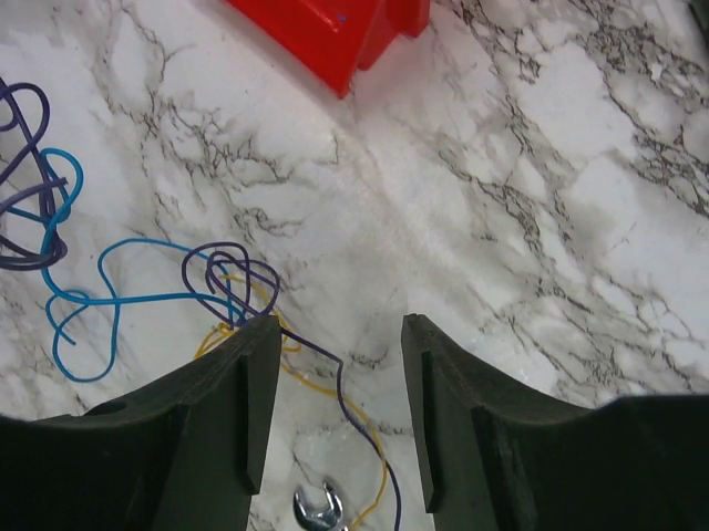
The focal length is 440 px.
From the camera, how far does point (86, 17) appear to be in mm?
238

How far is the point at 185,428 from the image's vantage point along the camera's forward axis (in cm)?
6.8

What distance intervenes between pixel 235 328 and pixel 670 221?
8.46 inches

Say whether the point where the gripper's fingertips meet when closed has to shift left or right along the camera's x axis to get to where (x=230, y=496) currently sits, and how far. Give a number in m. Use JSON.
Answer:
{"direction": "left", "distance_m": 0.021}

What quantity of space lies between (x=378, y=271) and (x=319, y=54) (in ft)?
0.332

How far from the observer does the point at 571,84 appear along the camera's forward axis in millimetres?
209

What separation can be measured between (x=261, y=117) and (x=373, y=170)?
0.214 ft

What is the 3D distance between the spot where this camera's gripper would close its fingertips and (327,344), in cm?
6.8

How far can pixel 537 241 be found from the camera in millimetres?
206

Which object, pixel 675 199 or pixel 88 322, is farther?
pixel 88 322

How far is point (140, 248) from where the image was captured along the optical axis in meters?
0.228

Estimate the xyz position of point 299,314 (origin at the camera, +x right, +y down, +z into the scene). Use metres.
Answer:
(-0.029, 0.023, 0.217)

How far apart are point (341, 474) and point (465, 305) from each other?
10.1 cm

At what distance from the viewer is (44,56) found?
0.787 ft

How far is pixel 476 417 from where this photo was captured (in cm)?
6.4

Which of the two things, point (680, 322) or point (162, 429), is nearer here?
point (162, 429)

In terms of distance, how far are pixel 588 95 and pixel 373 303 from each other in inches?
5.69

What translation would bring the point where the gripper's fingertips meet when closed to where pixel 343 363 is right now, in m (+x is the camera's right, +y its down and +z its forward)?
(-0.001, 0.027, 0.064)

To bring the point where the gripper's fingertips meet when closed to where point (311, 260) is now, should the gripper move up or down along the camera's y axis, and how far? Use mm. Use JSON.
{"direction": "up", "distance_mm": 23}

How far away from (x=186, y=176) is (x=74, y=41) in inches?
4.08

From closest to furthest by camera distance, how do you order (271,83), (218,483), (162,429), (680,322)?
(162,429) → (218,483) → (680,322) → (271,83)

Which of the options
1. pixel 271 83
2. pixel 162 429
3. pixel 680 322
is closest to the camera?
pixel 162 429

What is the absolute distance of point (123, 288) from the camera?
0.746ft

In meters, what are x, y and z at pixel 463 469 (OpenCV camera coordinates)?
(0.017, 0.032, 0.069)

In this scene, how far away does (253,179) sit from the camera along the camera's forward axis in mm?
223

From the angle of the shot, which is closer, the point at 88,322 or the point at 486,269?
the point at 486,269

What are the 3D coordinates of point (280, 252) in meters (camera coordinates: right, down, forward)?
(-0.039, -0.008, 0.219)
